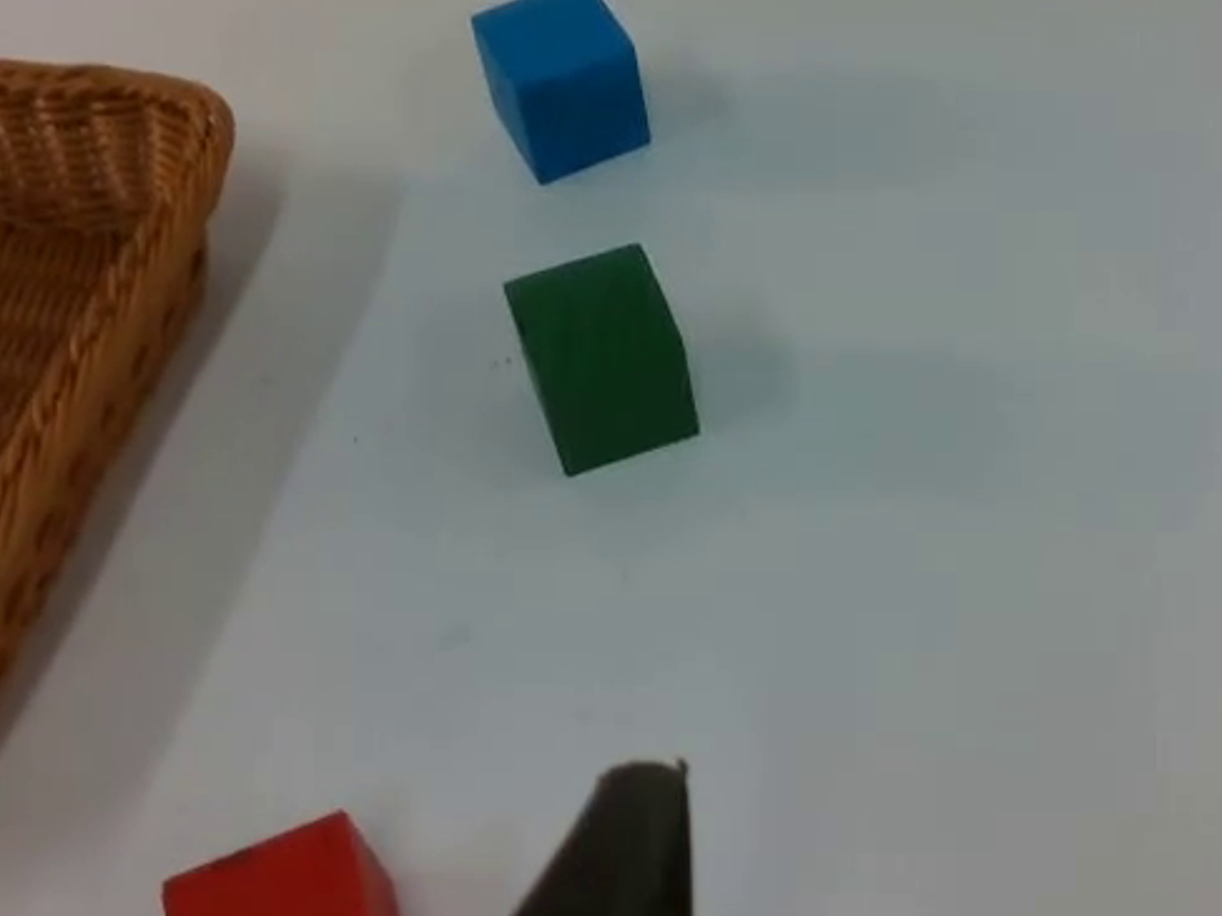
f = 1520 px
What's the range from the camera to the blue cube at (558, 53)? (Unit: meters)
0.571 meters

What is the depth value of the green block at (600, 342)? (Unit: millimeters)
488 millimeters

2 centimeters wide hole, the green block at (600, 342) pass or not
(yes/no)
no

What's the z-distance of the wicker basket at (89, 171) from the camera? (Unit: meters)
0.578 meters

